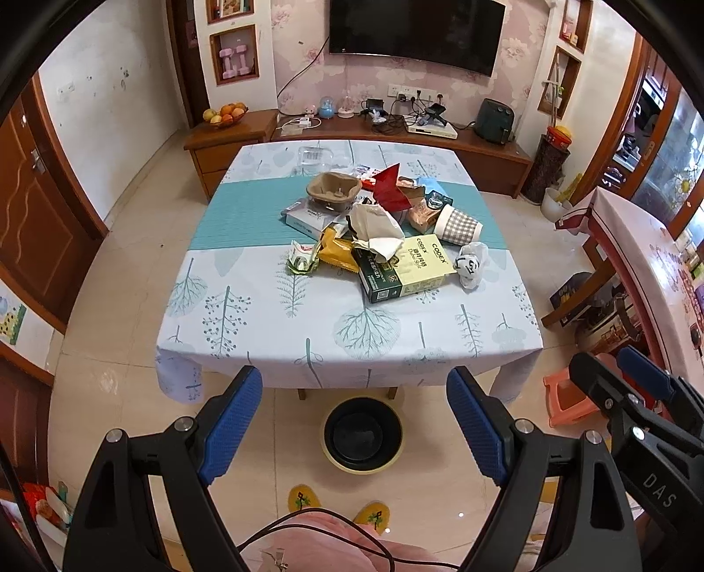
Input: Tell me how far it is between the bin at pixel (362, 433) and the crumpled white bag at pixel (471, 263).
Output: 721 millimeters.
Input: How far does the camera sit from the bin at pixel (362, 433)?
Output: 874 millimeters.
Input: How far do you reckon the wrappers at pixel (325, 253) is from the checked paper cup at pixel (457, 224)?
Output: 254 millimeters.
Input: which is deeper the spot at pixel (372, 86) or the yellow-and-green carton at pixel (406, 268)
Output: The spot at pixel (372, 86).
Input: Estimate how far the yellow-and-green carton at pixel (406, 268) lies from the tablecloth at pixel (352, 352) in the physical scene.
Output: 154 millimeters.
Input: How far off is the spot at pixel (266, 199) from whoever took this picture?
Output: 542 millimeters.
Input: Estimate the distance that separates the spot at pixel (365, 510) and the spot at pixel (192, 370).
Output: 719 millimeters.
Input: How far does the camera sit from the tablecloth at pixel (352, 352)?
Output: 373 millimeters.
